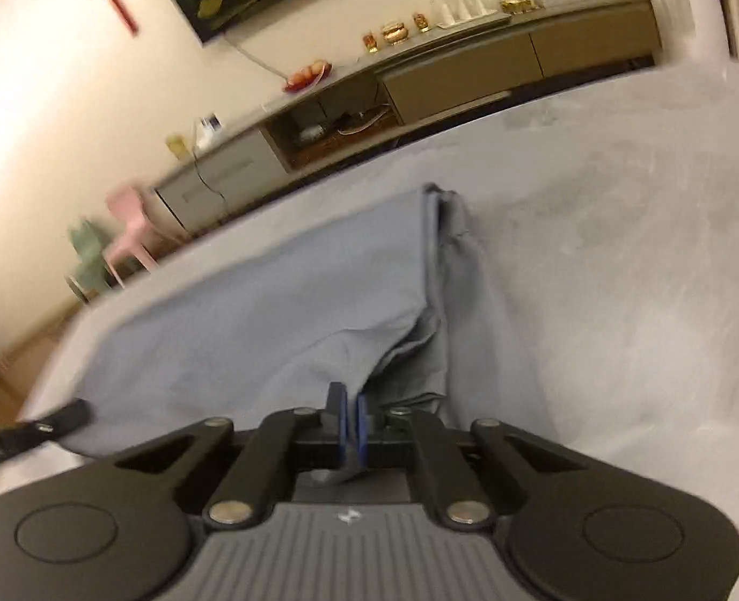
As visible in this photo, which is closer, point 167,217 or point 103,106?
point 103,106

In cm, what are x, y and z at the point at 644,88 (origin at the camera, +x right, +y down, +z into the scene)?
(36.9, -27.9, 38.6)

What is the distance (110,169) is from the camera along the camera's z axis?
77.35 inches

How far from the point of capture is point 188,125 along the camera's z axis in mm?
1807

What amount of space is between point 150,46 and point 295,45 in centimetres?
76.4

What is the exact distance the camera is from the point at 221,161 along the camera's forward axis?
1.58 metres

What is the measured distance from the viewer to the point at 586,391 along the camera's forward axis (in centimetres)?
21.0

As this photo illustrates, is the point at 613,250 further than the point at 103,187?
No

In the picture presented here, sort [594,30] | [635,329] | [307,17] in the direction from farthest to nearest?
[307,17]
[594,30]
[635,329]

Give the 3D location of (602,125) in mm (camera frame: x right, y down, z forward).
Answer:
(264, -194, 367)

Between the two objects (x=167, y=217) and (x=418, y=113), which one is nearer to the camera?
(x=418, y=113)

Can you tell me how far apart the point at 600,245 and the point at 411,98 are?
129.2 centimetres

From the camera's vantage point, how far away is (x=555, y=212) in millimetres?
312

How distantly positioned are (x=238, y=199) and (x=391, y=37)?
3.246ft

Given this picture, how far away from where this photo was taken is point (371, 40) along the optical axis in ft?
4.88

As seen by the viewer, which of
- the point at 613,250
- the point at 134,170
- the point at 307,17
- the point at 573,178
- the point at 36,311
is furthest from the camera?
the point at 36,311

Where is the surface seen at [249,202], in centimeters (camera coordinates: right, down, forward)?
(-53.4, -44.0, 171.4)

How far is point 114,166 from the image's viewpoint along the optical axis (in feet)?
6.40

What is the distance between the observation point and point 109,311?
0.64 m

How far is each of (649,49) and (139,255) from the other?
2684mm

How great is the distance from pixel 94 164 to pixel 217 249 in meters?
2.12

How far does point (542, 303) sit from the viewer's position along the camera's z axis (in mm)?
261

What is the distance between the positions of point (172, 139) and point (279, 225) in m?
1.76
